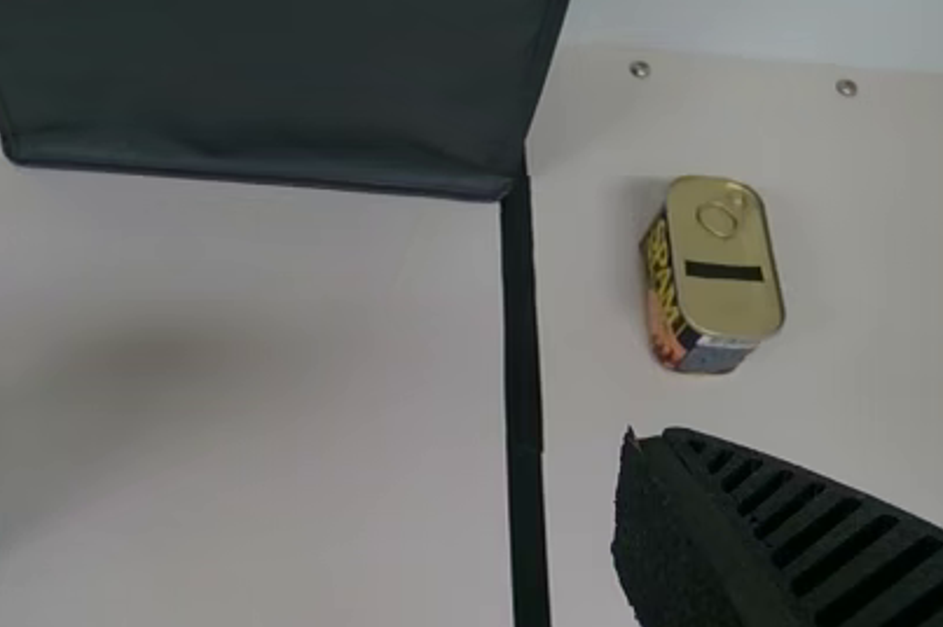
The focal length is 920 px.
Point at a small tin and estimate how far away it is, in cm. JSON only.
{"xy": [707, 249], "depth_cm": 47.9}
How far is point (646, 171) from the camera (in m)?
0.557
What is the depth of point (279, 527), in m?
0.446
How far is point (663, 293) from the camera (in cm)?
48.7
